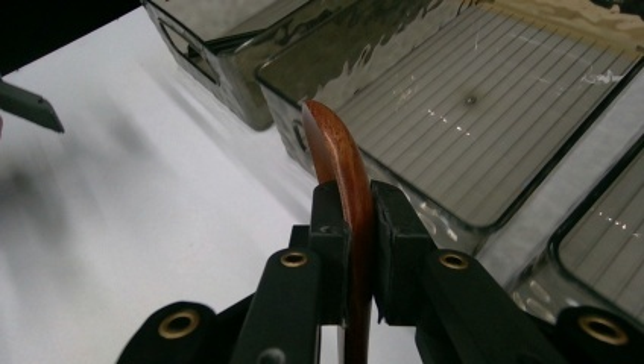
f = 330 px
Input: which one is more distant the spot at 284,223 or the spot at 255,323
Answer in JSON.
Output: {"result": "spot at 284,223"}
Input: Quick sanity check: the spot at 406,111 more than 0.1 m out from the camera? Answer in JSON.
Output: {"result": true}
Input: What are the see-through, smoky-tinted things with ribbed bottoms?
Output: Plastic storage bins
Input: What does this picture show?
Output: It shows a robotic-style gripper holding a brown wooden item near translucent bins on a white surface.
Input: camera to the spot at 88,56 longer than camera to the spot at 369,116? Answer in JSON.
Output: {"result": true}
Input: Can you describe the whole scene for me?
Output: A black gripper is holding a smooth, reddish-brown wooden object above a white surface. Several clear, smoky-tinted bins with ribbed bottoms sit nearby, and part of a dark object shows at the left edge.
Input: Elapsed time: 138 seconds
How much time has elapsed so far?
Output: 138 seconds
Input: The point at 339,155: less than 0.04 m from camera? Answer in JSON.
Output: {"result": false}
